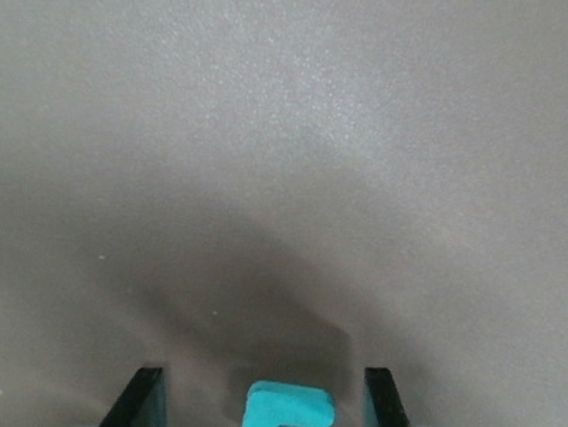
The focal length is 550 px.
Need the closer of the point at (x=557, y=339) and the point at (x=374, y=420) to the camera.
Options: the point at (x=374, y=420) | the point at (x=557, y=339)
the point at (x=374, y=420)
Need depth of the point at (x=99, y=111) from the camera.
Options: 0.27 metres | 0.16 metres
0.16 metres
Estimate the distance between the camera and the point at (x=291, y=111).
Options: 0.16 metres | 0.34 metres | 0.07 metres
0.16 metres
Along the viewing direction, how far away is the point at (x=377, y=16)?
Options: 0.04 metres | 0.15 metres | 0.02 metres | 0.08 metres
0.15 metres
Work out how far the point at (x=99, y=111) is from the point at (x=377, y=16).
Options: 0.06 metres | 0.08 metres
0.08 metres
Looking at this photo, what's the depth of the point at (x=208, y=82)?
Options: 0.06 metres | 0.16 metres | 0.10 metres
0.16 metres
From the viewpoint of this shot, is the point at (x=244, y=40) under 0.09 metres away?
Options: No | Yes
No
